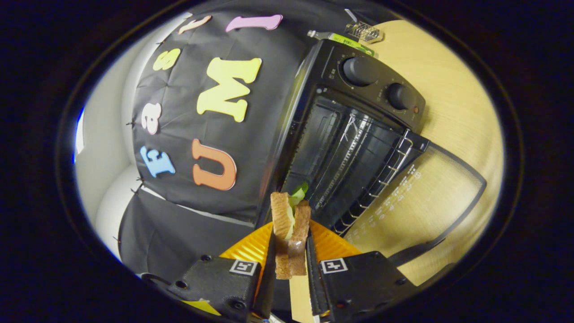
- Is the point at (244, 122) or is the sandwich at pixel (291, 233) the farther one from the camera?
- the point at (244, 122)
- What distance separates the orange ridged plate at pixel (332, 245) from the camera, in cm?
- ~8 centimeters
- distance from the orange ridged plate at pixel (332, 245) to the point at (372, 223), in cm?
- ~17 centimeters
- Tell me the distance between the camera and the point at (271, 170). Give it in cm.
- ~16 centimeters
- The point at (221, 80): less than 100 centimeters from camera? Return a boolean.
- true
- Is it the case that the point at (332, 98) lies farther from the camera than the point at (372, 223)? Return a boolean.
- false
